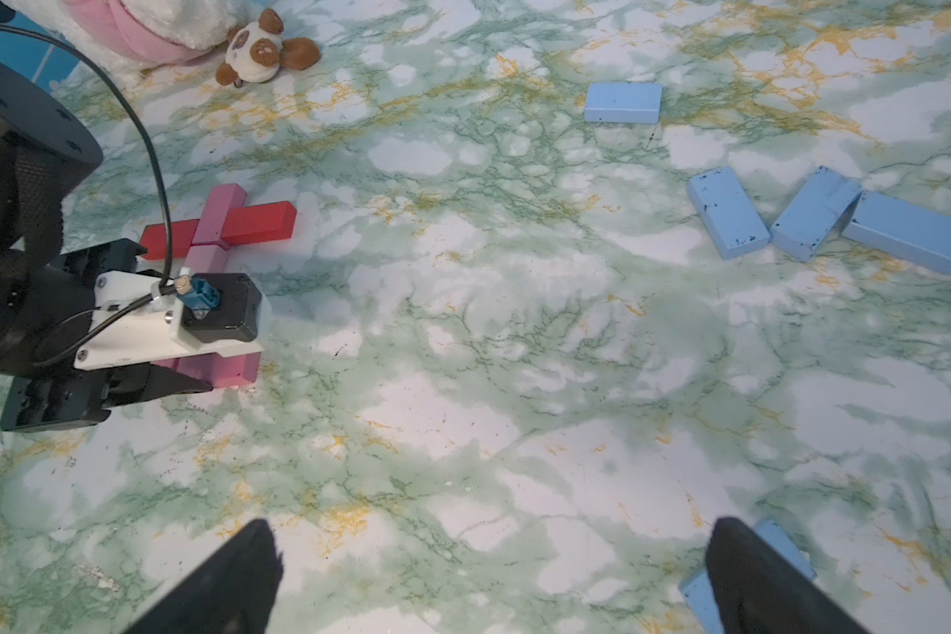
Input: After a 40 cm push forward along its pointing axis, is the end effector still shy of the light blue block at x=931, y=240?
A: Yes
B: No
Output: B
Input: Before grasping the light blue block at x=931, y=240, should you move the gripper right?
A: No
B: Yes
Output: B
